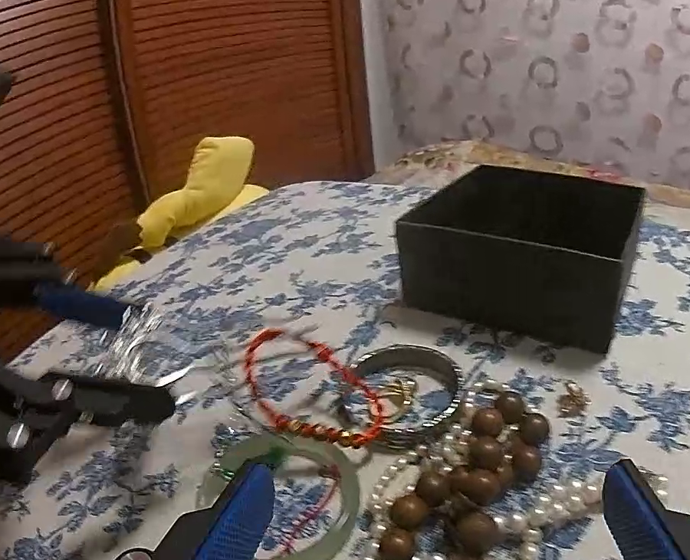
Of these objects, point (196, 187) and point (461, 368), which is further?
point (196, 187)

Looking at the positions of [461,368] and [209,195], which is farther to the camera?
[209,195]

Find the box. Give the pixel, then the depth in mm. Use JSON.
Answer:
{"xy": [518, 255], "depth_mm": 224}

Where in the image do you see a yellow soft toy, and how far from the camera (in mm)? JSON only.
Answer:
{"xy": [196, 194], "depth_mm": 702}

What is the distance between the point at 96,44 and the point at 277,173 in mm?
606

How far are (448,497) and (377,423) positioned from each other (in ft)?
0.183

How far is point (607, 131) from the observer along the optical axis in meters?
1.784

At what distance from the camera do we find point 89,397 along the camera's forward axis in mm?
146

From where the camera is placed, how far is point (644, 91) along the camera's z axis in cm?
160.7

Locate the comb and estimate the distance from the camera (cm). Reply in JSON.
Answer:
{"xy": [135, 339], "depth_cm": 20.4}

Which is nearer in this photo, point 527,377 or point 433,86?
point 527,377

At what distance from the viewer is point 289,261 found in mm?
379

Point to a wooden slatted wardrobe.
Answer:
(58, 18)

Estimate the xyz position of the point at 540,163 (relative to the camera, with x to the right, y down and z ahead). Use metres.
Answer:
(0.597, -0.382, 1.368)

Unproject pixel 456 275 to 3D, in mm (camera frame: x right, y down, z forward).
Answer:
(61, -3, 254)

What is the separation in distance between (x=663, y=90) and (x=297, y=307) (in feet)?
6.582

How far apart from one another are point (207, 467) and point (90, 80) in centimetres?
87.7

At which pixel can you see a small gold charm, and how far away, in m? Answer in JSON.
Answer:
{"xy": [572, 397], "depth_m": 0.193}

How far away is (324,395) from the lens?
23.3 centimetres

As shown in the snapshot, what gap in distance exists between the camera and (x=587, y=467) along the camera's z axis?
0.163 meters

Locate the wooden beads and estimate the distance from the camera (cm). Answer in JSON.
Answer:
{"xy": [480, 477], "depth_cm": 14.6}

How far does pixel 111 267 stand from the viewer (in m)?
0.653

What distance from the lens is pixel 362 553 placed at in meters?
0.148
